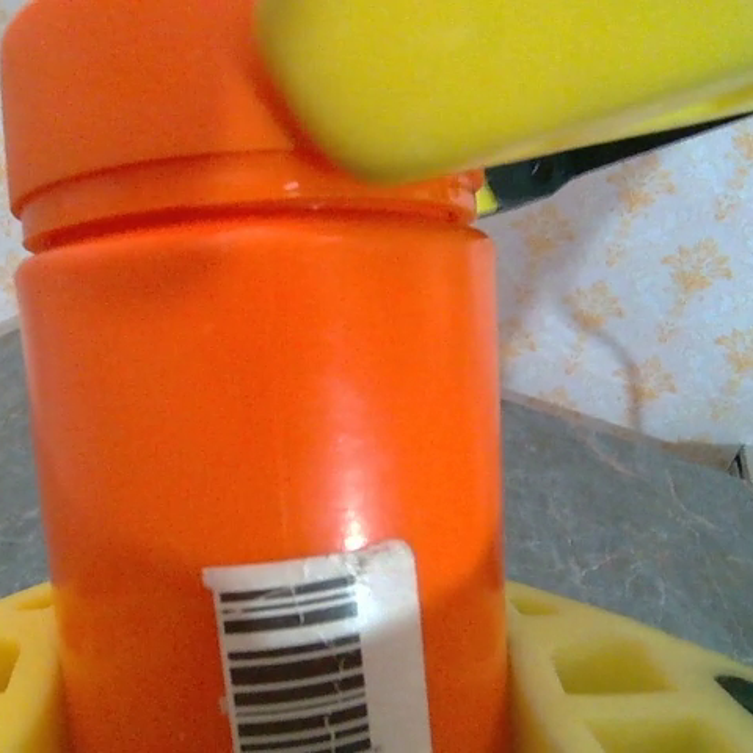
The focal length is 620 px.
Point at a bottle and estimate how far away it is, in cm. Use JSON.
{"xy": [259, 425], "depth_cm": 5.1}
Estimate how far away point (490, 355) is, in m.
0.063
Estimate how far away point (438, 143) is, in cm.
4.2
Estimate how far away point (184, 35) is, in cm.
4.8
